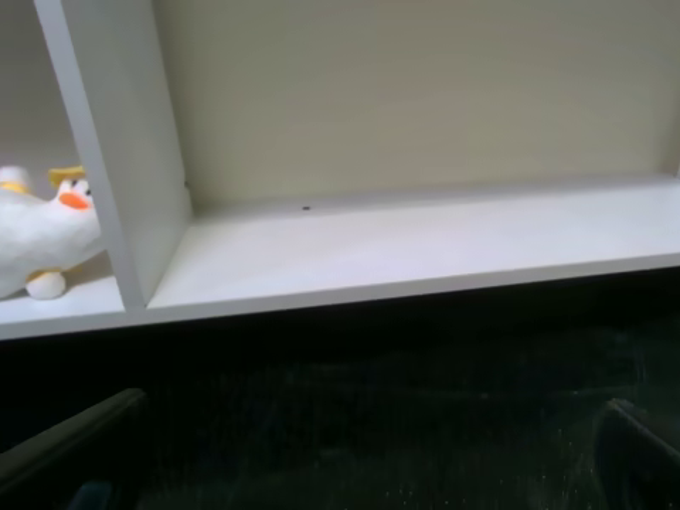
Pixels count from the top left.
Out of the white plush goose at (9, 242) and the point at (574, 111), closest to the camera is the white plush goose at (9, 242).
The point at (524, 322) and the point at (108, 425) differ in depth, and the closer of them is the point at (108, 425).
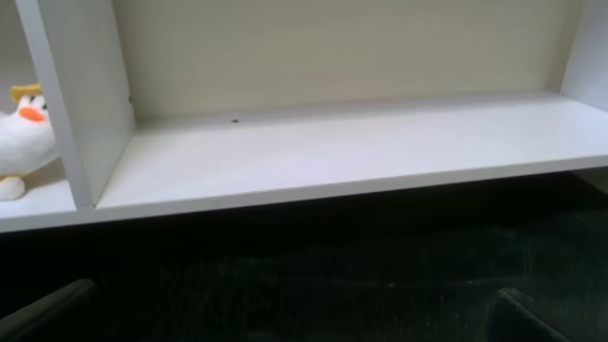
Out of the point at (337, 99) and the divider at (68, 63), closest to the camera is the divider at (68, 63).
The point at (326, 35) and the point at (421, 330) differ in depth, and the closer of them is the point at (421, 330).
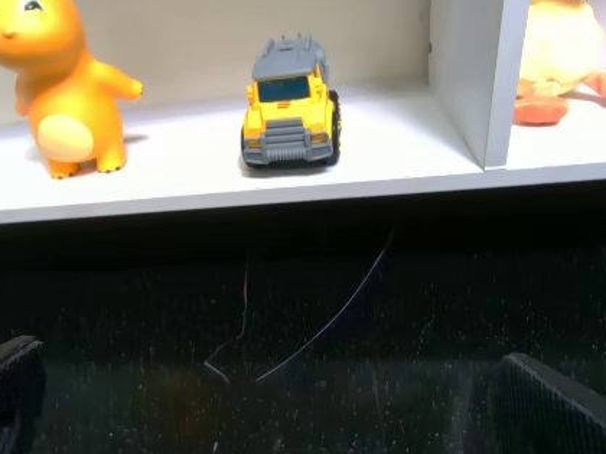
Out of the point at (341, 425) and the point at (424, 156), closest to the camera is the point at (341, 425).
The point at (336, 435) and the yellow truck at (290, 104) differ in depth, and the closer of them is the point at (336, 435).
